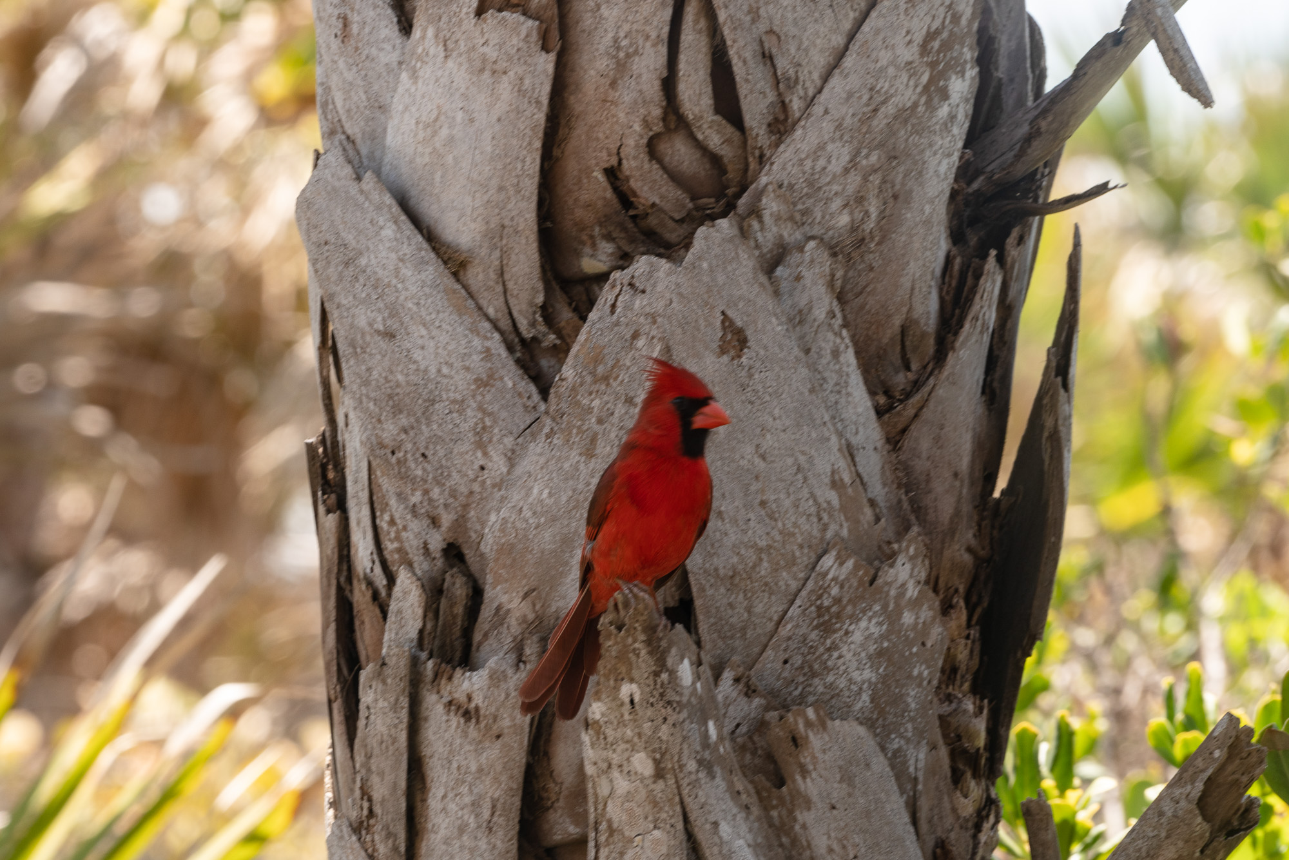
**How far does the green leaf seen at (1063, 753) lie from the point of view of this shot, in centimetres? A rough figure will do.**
95 centimetres

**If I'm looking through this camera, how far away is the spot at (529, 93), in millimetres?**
747 millimetres

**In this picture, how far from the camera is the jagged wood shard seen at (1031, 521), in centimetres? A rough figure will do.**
78 centimetres

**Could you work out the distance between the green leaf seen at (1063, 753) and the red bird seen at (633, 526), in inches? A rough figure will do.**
16 inches

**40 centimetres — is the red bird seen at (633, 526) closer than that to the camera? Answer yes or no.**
no

